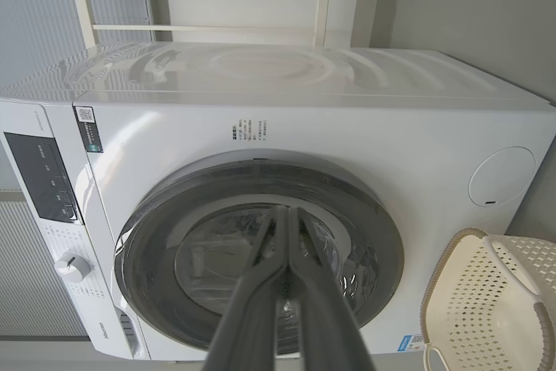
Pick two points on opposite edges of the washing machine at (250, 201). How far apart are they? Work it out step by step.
True size ≈ 75.5 cm
Edges: (27, 201), (521, 201)
Apparent size = 521 − 27 = 494 px
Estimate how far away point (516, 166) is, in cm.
48.3
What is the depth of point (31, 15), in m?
1.076
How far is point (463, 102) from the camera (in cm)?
45.8
